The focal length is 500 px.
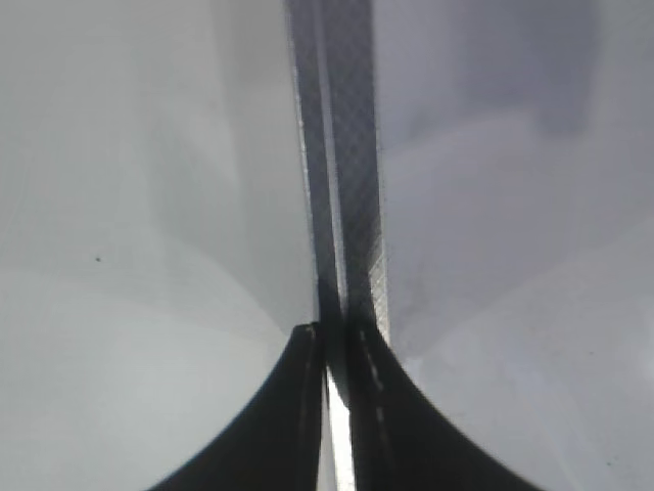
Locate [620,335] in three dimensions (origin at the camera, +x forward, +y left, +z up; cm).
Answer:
(11.8, -6.8, -2.5)

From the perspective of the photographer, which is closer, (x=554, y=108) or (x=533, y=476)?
(x=554, y=108)

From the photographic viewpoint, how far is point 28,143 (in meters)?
0.111

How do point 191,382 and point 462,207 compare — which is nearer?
point 462,207

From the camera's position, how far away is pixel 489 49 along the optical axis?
100 millimetres

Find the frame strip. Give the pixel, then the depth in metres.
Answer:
[347,154], 0.100 metres

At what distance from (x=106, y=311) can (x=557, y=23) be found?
0.121 m

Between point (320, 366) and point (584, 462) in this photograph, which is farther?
point (584, 462)

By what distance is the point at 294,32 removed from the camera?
9.4 cm

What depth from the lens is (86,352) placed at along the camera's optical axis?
129mm

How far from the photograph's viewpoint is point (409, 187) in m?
0.104

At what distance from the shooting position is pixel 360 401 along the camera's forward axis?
0.089 meters

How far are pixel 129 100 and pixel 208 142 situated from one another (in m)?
0.019

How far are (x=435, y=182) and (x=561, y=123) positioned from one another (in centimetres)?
2.8

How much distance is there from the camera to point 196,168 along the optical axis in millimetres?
115

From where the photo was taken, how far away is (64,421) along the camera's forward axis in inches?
5.33

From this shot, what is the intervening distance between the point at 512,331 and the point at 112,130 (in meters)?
0.101

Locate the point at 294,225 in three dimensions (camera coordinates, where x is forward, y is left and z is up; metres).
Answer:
(0.110, 0.007, 0.001)
